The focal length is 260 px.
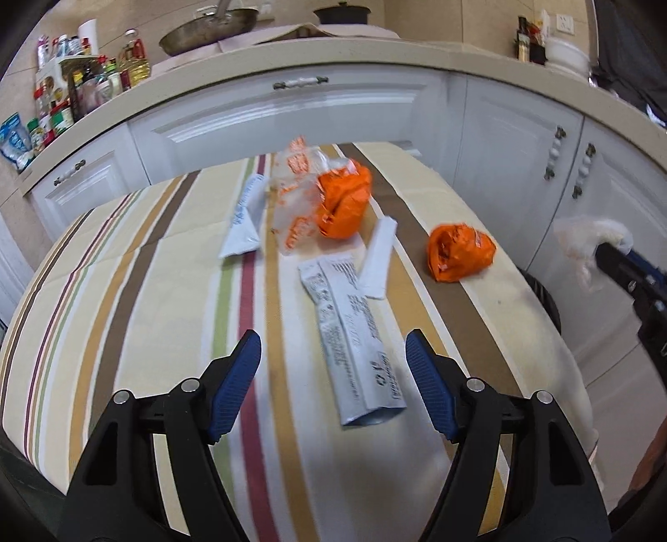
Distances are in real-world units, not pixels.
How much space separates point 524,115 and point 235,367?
0.66 metres

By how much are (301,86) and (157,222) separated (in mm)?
398

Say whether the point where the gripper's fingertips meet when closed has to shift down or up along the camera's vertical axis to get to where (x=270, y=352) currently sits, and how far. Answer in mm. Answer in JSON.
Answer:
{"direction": "down", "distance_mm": 20}

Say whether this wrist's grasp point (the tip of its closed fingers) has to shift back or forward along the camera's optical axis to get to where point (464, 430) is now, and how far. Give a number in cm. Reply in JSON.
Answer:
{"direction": "back", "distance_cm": 7.2}

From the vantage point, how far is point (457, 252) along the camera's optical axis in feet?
0.57

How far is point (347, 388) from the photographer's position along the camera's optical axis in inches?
4.73

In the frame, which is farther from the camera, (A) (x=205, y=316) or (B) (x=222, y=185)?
(B) (x=222, y=185)

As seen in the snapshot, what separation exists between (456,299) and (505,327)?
1.78 inches

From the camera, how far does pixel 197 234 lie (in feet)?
0.87

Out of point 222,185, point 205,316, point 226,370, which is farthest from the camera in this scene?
point 222,185

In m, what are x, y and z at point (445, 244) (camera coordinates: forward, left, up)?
(0.181, -0.083, 0.019)

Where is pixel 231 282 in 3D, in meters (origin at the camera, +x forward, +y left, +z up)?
(0.208, 0.088, -0.011)

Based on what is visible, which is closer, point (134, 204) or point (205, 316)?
point (205, 316)

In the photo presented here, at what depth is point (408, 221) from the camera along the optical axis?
25.1cm

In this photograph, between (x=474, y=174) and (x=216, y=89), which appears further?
(x=474, y=174)

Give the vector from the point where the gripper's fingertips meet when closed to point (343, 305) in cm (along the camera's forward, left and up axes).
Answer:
(2.6, -0.6, 1.3)

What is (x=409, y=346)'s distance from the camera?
0.11m

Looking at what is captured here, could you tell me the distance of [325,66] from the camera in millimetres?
439

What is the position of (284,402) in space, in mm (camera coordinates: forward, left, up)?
(137, 30, -79)

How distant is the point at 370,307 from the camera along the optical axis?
0.598 ft

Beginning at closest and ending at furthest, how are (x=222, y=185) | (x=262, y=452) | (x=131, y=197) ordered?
(x=262, y=452) < (x=222, y=185) < (x=131, y=197)

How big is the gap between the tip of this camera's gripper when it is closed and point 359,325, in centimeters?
2.0

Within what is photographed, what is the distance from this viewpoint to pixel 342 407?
0.12 meters

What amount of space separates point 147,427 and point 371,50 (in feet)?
2.21

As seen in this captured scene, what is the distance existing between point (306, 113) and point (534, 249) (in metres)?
0.63

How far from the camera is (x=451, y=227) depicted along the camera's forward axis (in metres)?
0.18

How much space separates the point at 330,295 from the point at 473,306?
4.26 inches
